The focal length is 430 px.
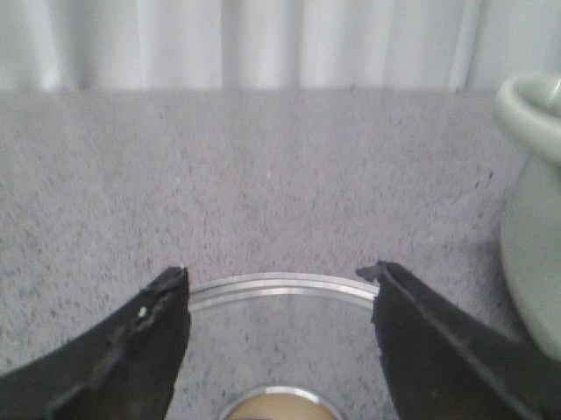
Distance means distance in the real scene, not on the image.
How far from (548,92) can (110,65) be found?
1.560 feet

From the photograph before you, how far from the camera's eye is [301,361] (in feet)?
0.69

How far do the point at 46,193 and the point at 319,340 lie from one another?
0.805 feet

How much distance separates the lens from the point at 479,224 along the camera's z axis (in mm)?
311

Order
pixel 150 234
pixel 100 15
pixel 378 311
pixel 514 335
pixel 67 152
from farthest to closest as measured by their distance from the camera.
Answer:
pixel 100 15, pixel 67 152, pixel 150 234, pixel 514 335, pixel 378 311

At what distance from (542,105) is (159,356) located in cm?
18.7

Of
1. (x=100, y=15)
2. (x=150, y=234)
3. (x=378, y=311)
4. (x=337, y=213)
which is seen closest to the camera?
(x=378, y=311)

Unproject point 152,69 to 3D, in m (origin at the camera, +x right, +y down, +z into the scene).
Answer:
(-0.155, -0.149, 0.524)

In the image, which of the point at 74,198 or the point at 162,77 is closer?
the point at 74,198

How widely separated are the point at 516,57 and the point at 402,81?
0.14 m

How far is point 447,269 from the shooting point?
27.1 centimetres

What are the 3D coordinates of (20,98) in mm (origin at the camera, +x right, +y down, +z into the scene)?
(-304, -110, 509)

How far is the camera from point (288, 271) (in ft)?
0.87

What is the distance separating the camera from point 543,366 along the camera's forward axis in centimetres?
6.6

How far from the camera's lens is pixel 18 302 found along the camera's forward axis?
0.803ft

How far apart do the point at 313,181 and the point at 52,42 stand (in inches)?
14.12

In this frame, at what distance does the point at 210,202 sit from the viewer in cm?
33.0

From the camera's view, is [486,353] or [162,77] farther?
[162,77]

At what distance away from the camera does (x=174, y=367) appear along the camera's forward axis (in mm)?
95

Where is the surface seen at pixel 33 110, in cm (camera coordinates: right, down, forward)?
(-27.0, -9.0, 47.7)

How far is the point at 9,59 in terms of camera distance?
0.51 meters

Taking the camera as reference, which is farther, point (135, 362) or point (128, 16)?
point (128, 16)

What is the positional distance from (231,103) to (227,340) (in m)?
0.33
